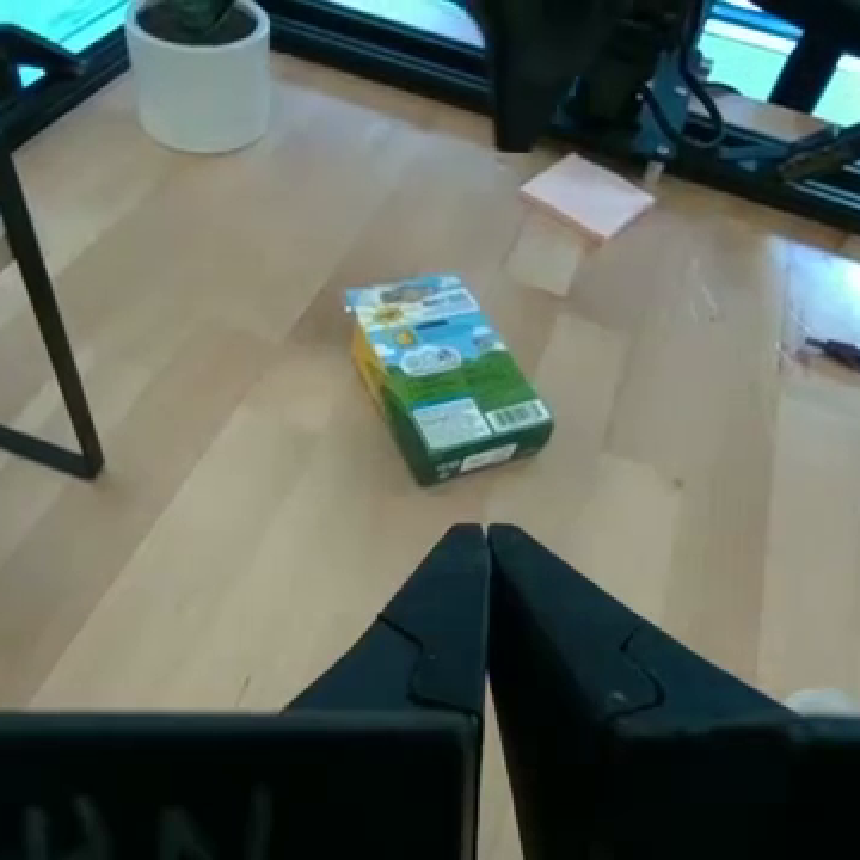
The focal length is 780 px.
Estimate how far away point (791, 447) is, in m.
0.45
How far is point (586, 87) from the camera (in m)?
0.60
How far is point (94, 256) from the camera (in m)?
0.47
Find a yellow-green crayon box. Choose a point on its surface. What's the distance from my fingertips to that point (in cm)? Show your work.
Where the fingertips would meet: at (482, 572), depth ≈ 11.0 cm
Yellow-green crayon box: at (464, 409), depth ≈ 38.9 cm
Forward = object depth - fingertip depth = 38.9 - 11.0 = 27.9 cm
Right of the fingertips ≈ 1.7 cm
Down from the fingertips ≈ -3.3 cm
Straight-line distance = √(forward² + right² + down²) = √(27.9² + 1.7² + (-3.3)²) = 28.1 cm
